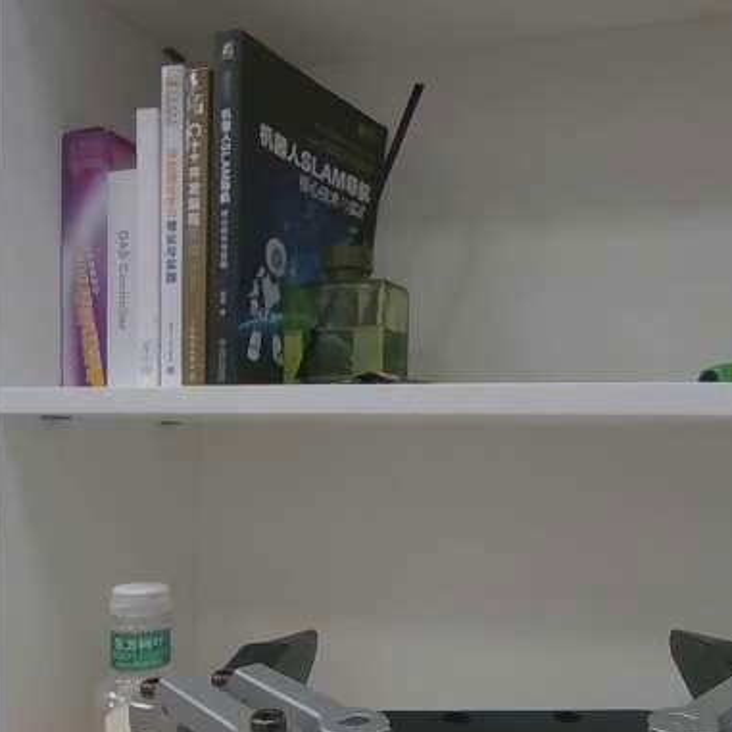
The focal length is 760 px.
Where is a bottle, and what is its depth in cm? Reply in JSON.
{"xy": [348, 321], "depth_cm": 57.3}
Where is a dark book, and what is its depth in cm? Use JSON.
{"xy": [296, 152], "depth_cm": 59.0}
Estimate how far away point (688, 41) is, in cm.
61.8
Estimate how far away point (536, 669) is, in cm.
66.8
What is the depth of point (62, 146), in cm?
58.1
